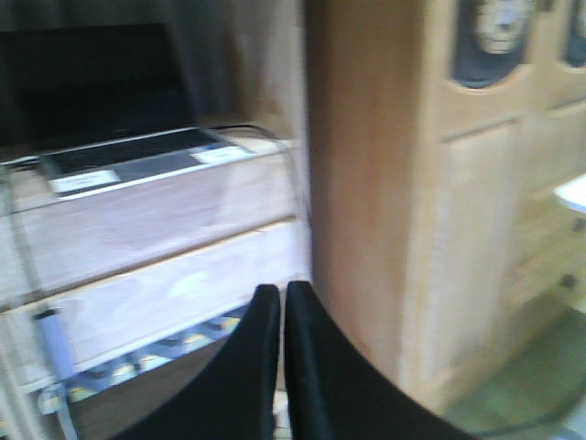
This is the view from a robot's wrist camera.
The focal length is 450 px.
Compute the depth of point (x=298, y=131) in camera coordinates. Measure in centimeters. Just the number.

87.0

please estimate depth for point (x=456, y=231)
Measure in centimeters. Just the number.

96.4

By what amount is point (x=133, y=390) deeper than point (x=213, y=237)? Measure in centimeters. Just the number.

31.4

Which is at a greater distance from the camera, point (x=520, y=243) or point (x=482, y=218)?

point (x=520, y=243)

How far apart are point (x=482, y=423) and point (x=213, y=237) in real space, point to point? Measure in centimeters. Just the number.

88.6

